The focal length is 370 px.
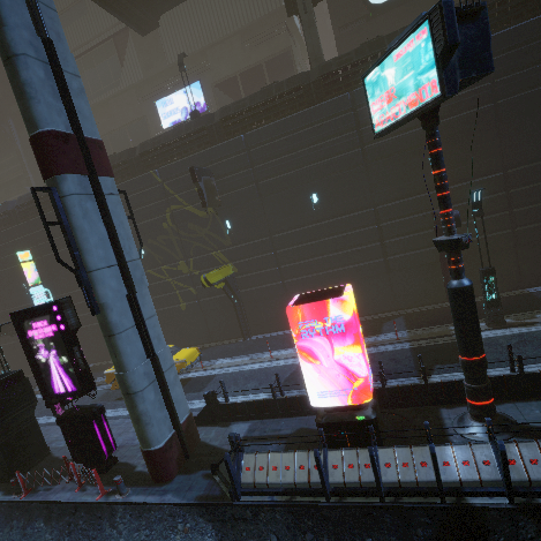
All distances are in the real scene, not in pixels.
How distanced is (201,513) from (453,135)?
19.8m

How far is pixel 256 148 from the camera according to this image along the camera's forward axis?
71.7 feet

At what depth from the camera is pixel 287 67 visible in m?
35.3

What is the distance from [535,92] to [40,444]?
26218 mm

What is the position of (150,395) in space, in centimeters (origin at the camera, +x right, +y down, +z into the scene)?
(-352, 366, 1024)

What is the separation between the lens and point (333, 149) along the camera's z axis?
68.4 ft

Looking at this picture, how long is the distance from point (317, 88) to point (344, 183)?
17.2 feet

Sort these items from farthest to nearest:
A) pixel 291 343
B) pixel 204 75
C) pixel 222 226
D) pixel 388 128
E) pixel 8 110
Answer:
pixel 8 110 > pixel 204 75 > pixel 222 226 > pixel 291 343 > pixel 388 128

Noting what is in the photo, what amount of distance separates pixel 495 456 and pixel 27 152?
5259 centimetres

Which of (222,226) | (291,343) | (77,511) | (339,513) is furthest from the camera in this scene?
(222,226)

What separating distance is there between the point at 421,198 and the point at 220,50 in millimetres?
26443

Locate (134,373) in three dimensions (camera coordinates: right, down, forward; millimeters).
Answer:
(-3849, 2904, 9879)

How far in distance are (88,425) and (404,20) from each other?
32211mm

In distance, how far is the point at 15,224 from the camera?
91.2 feet

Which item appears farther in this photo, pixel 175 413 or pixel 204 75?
pixel 204 75

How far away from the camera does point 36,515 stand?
10712mm

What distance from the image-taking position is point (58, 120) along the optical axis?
375 inches

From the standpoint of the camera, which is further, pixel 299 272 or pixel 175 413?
pixel 299 272

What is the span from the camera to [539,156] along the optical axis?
62.0 feet

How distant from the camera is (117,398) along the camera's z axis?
1853 cm

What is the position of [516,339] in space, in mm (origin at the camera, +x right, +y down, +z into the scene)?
(9045, 2648, 14321)

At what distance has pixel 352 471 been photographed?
8.47m

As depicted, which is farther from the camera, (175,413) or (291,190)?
(291,190)
